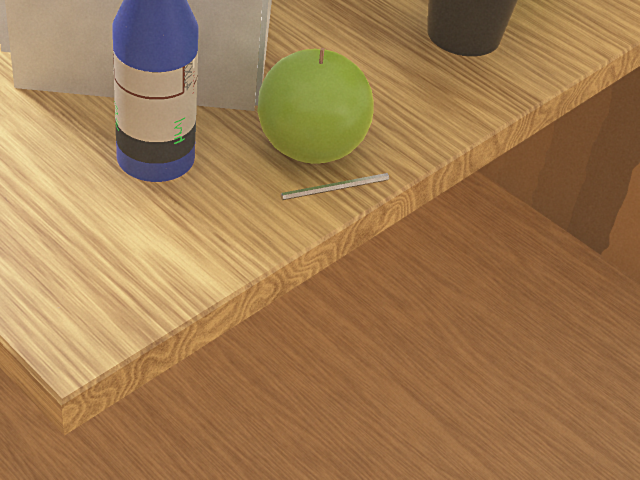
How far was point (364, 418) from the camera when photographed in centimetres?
164.5

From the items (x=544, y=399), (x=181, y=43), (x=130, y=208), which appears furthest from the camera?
(x=544, y=399)

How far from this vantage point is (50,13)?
72.8 cm

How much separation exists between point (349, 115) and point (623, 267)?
1.298 m

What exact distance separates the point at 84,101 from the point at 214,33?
0.102 metres

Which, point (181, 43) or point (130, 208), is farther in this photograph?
point (130, 208)

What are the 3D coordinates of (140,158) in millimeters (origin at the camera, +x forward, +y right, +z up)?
(706, -108, 49)

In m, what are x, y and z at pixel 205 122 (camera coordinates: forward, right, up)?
(0.763, -0.075, 0.077)

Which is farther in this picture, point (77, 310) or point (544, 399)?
point (544, 399)

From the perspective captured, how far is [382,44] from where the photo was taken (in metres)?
0.845

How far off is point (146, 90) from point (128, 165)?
0.209 ft

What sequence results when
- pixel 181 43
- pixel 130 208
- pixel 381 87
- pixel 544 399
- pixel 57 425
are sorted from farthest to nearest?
pixel 544 399 → pixel 381 87 → pixel 130 208 → pixel 181 43 → pixel 57 425

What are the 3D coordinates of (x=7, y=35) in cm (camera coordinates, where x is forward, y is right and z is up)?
(76.3, -20.4, 13.4)

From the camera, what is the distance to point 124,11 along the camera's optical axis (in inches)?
25.58

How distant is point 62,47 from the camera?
0.745 metres

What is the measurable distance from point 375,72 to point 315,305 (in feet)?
3.258

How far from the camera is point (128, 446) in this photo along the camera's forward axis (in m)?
1.573

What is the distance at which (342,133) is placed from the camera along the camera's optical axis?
2.318ft

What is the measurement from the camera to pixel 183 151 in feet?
2.333

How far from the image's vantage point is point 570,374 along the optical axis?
1.739 meters

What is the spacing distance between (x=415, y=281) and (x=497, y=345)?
0.557 ft

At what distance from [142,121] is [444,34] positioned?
0.258 meters

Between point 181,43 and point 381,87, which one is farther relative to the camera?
point 381,87
